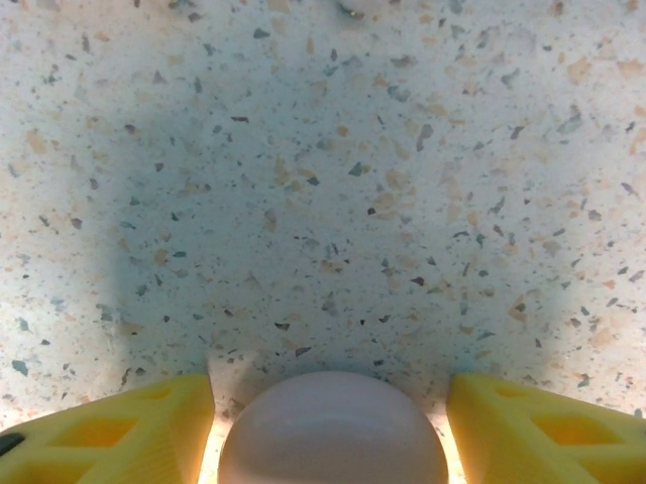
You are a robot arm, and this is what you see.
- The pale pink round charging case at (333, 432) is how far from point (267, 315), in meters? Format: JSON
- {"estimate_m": 0.027}
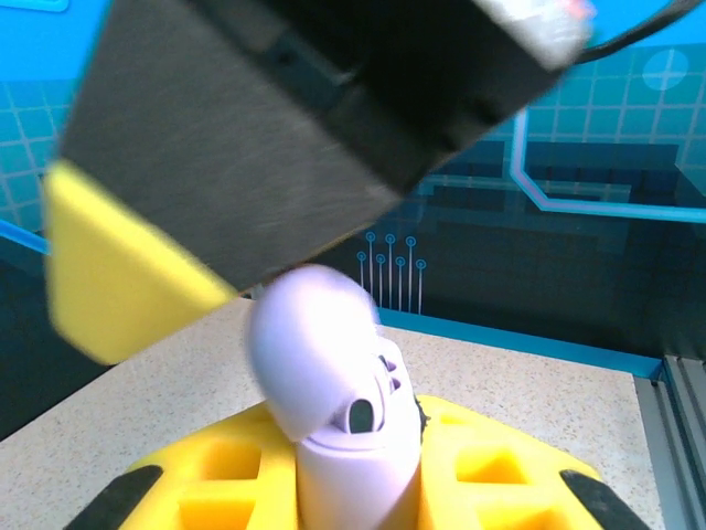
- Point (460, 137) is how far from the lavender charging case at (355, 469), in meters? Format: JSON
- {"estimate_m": 0.055}
